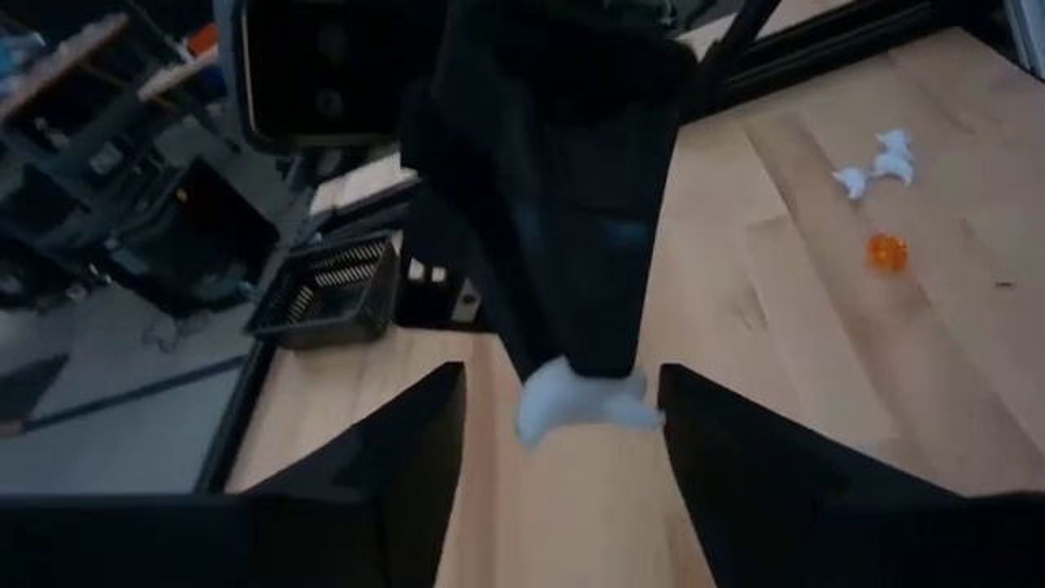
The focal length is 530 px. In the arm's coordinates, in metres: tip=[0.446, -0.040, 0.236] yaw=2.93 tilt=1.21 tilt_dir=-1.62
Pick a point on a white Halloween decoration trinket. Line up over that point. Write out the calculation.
White Halloween decoration trinket: at (582, 402)
Spot straight below the gripper: (575, 390)
Error right in the picture ≈ 0.004 m
Error up in the picture ≈ -0.010 m
Picture right, in the arm's axes = (cos(yaw), sin(yaw)) = (cos(2.93), sin(2.93)) = (-0.978, 0.210)
Picture up, in the arm's axes = (-sin(yaw), cos(yaw)) = (-0.210, -0.978)
Move = error right · picture right + error up · picture up = 0.004 · (-0.978, 0.210) + (-0.010) · (-0.210, -0.978) = (-0.002, 0.011) m
Target = tip + move = (0.446, -0.040) + (-0.002, 0.011) = (0.444, -0.029) m
Distance to move = √((-0.002)² + 0.011²) = 0.011 m
Already lined up (within 0.02 m)? 0.011 < 0.02, so yes
